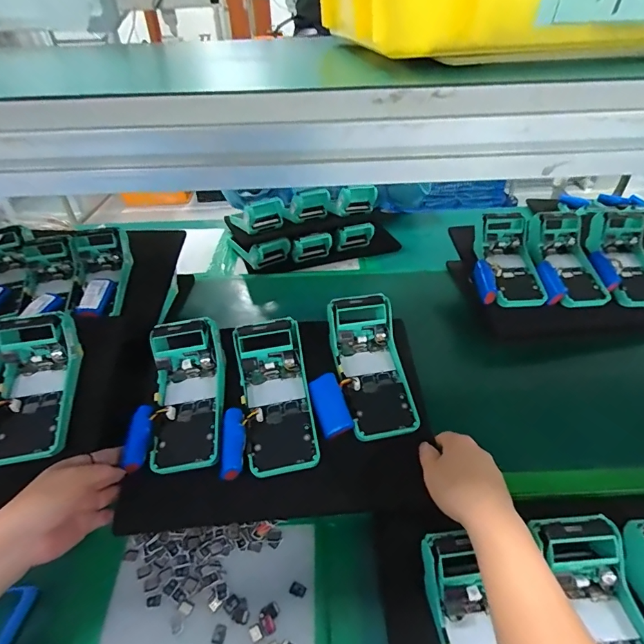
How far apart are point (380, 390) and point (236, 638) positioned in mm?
277

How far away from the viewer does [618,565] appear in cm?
36.8

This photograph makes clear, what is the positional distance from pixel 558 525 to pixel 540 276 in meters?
0.41

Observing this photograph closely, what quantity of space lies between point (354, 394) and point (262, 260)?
0.44 m

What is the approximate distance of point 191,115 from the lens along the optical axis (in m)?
0.25

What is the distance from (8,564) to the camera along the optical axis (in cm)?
32.8

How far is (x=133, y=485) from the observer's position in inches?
16.62

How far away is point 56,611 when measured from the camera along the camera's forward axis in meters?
0.40

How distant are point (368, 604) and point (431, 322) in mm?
593

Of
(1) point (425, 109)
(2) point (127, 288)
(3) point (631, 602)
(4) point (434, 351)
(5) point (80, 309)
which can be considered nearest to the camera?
(1) point (425, 109)

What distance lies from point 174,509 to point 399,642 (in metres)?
0.24

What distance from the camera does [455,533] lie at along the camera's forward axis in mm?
368

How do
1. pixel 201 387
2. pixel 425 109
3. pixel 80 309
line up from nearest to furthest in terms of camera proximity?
pixel 425 109, pixel 201 387, pixel 80 309

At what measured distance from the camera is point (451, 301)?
84.5 cm

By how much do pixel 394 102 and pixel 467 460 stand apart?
29.9cm

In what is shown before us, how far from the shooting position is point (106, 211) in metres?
2.48

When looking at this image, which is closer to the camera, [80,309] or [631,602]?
[631,602]

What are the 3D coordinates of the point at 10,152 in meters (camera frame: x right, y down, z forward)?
(-0.199, -0.109, 0.261)

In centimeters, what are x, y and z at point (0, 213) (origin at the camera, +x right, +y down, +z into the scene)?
(-69.8, -23.6, 88.4)

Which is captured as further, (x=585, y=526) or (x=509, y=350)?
(x=509, y=350)

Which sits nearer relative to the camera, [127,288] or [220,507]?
[220,507]

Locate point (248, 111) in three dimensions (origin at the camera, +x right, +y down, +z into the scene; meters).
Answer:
(-0.046, -0.131, 0.254)

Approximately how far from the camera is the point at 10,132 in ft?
0.83
